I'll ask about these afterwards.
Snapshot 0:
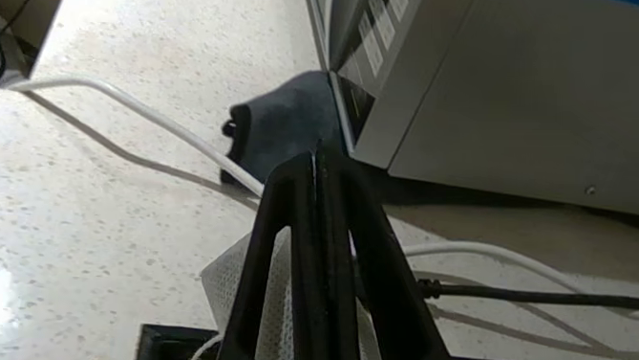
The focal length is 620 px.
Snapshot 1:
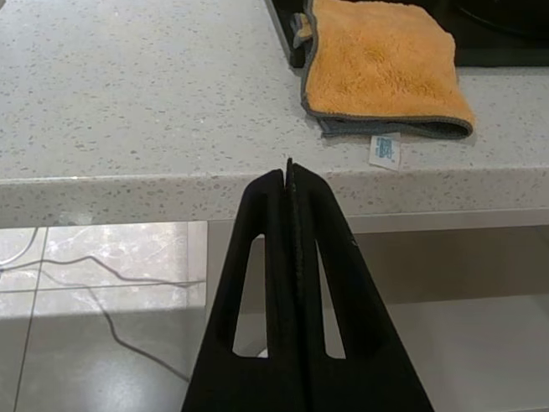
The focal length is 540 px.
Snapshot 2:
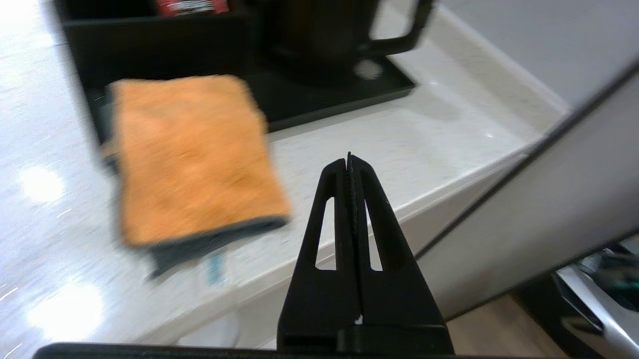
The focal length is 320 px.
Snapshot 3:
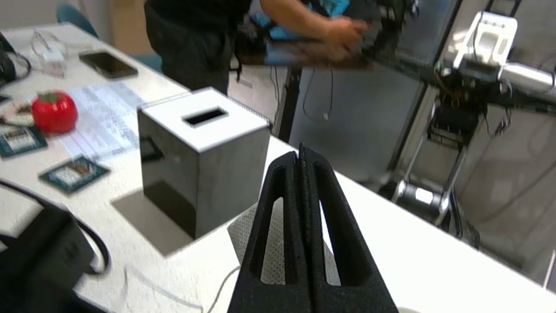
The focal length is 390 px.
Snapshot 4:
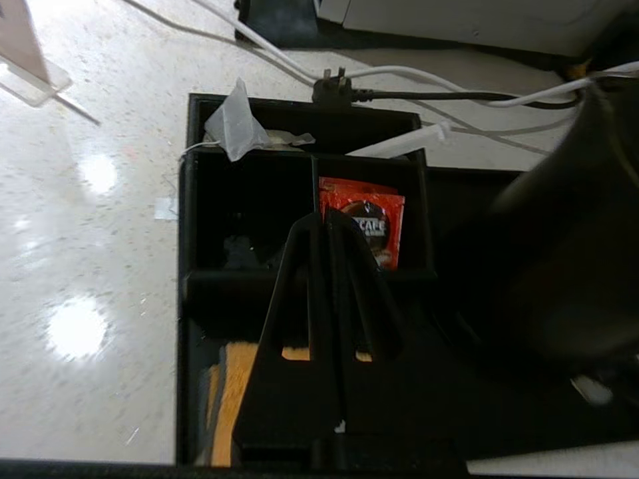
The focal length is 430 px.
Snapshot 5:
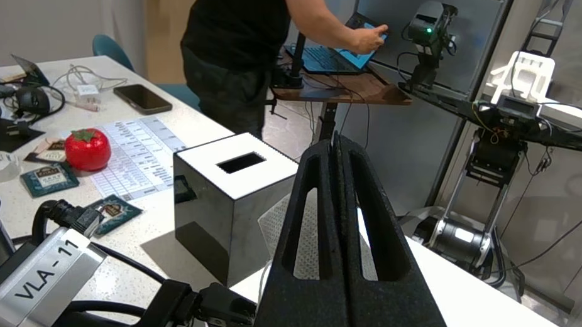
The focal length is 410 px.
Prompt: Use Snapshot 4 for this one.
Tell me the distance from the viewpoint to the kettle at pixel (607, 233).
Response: 8.2 inches.

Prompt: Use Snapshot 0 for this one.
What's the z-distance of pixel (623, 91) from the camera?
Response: 15.1 inches.

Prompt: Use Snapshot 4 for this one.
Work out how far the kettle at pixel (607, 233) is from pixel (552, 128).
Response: 12.8 inches.

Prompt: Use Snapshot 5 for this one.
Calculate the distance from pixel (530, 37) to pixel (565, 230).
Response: 26.9 inches.

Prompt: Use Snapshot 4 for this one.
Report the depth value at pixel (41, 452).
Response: 9.2 inches.

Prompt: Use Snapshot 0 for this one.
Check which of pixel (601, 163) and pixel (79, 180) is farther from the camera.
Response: Pixel (601, 163).

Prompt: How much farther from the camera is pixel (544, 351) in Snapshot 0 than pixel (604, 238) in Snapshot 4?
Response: 6.6 inches.

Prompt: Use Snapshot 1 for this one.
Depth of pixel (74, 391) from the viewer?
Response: 44.1 inches.

